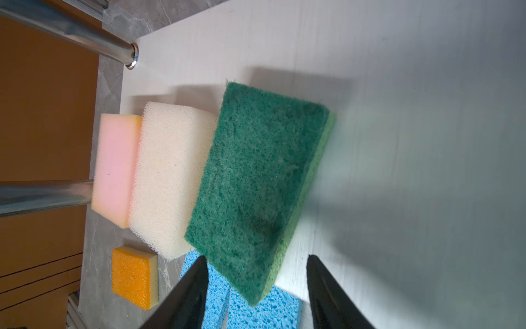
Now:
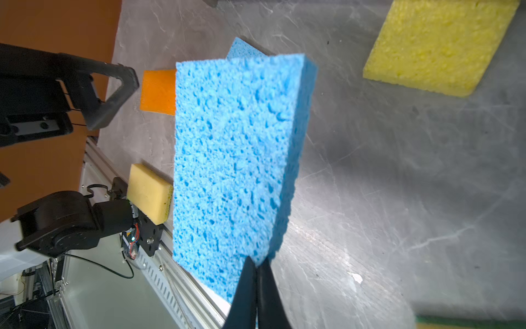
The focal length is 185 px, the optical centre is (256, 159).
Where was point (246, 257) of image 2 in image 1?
moved
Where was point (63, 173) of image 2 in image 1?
out of view
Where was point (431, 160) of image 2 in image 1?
out of view
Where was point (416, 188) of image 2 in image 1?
out of view
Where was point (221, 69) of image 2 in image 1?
moved
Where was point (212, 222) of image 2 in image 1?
out of view
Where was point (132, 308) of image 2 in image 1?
out of view
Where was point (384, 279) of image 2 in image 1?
out of view
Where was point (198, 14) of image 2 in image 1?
hidden
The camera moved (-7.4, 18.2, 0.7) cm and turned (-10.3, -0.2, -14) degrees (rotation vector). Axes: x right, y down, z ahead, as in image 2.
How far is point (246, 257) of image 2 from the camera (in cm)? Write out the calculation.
In image 1: it moved, so can't triangulate
Depth by eye ≈ 8.7 cm
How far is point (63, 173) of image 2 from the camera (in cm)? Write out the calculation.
In image 1: out of view, so can't triangulate
Depth by eye ≈ 53.9 cm
